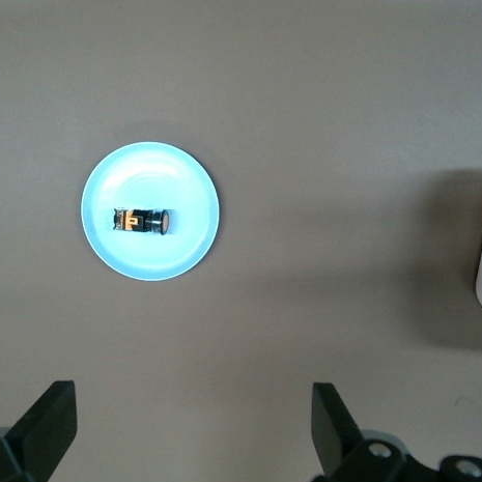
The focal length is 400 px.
For alignment with the light blue plate located at (145, 175), the direction of travel is left.
Looking through the camera, the light blue plate located at (145, 175) is about 0.541 metres away.
In the wrist view, the vertical jog that puts the tool tip in line with the light blue plate located at (145, 175) is 0.133 metres up.
